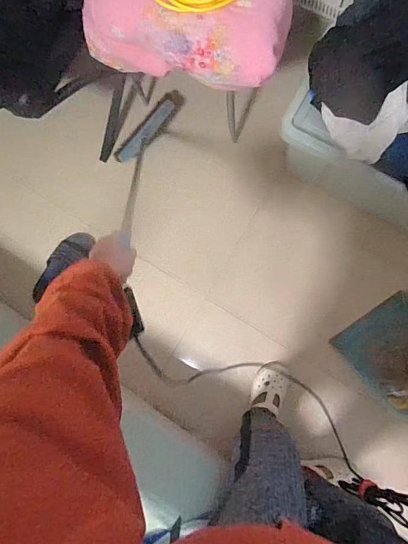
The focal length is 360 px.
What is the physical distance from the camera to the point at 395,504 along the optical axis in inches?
25.04

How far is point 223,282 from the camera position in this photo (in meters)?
1.208

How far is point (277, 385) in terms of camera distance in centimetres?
112.1

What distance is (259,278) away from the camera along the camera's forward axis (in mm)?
1198

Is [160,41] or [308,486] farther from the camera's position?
[308,486]

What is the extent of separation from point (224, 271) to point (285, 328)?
0.870 ft

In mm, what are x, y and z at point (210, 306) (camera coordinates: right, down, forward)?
(23, 111, 1210)

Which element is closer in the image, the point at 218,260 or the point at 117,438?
the point at 117,438

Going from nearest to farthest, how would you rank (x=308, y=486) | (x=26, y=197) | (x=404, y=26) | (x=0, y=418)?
1. (x=0, y=418)
2. (x=404, y=26)
3. (x=308, y=486)
4. (x=26, y=197)

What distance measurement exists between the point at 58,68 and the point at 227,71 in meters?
0.497

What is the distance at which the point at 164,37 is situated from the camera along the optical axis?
70.1cm

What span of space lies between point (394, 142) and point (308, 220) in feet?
1.420

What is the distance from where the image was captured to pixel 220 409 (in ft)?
3.853

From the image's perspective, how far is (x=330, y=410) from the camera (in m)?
1.144

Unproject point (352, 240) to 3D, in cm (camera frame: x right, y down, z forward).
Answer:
(46.9, -10.2, 114.0)

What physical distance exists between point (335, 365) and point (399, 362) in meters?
0.179

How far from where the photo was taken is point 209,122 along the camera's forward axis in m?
1.237

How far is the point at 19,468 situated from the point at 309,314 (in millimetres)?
1032

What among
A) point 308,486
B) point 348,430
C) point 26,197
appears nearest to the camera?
point 308,486

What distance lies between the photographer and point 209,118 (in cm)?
123.1

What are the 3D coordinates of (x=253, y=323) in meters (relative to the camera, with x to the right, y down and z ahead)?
(0.161, 0.163, 1.204)

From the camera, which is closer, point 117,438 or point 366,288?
point 117,438

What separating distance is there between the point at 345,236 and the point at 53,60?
38.48 inches
